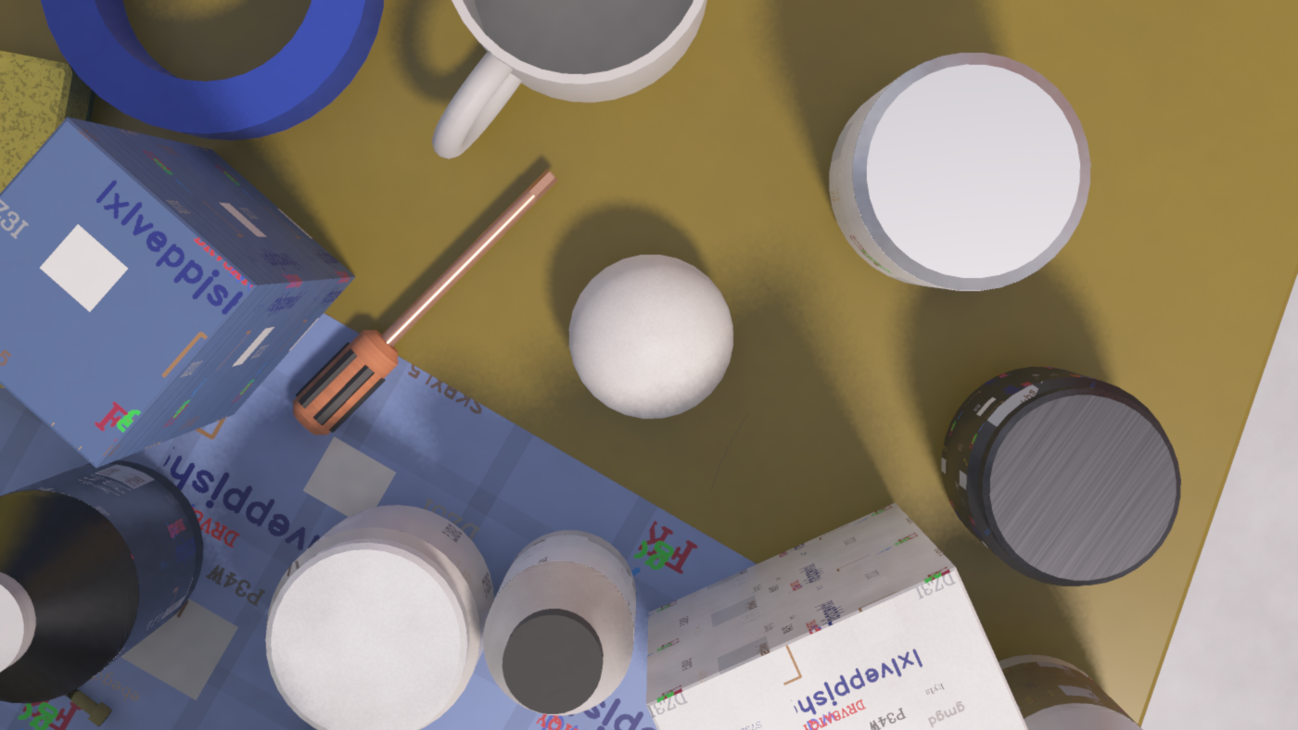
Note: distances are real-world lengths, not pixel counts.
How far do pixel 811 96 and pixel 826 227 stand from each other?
0.047m

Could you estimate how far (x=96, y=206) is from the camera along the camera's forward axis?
25.14 inches

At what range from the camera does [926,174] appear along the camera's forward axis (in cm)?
73.7

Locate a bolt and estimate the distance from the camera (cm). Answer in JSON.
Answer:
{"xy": [90, 707], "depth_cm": 85.1}

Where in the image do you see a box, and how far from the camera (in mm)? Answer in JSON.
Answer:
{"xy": [146, 288], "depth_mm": 640}

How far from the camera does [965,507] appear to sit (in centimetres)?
79.1

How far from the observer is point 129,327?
640mm

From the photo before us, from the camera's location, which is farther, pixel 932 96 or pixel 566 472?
pixel 566 472

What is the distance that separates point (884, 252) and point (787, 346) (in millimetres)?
114

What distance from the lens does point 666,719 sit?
68.0cm

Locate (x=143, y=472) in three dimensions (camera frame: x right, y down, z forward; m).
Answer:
(-0.177, 0.038, 0.837)

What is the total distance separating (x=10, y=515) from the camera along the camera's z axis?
72.0 centimetres

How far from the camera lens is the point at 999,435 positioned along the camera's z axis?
75.8 cm

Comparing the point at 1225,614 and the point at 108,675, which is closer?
the point at 108,675

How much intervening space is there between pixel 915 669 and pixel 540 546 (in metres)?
0.181

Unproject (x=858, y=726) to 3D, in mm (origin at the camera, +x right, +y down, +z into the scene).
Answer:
(60, 103, 680)

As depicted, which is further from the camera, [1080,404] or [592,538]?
[592,538]

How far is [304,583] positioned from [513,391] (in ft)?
0.413

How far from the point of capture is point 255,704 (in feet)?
2.810
